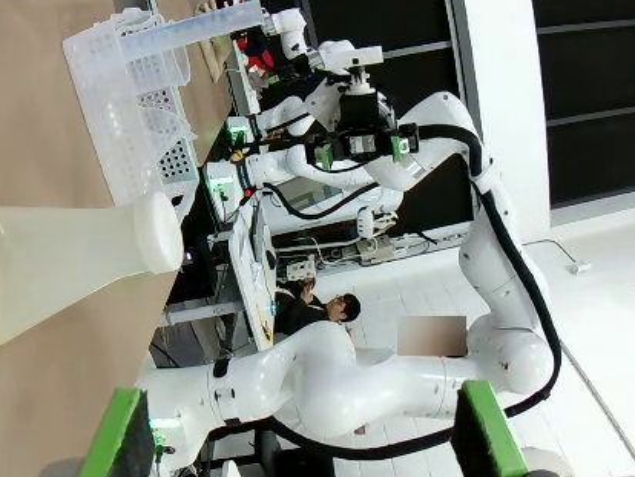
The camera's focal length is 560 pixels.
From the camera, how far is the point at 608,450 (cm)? 287.1 cm
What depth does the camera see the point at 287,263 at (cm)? 530.4 cm
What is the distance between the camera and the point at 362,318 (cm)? 458.1 cm
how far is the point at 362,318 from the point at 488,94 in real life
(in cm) 213.5 cm
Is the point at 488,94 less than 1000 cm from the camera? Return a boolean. true
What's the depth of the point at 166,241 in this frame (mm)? 334 mm
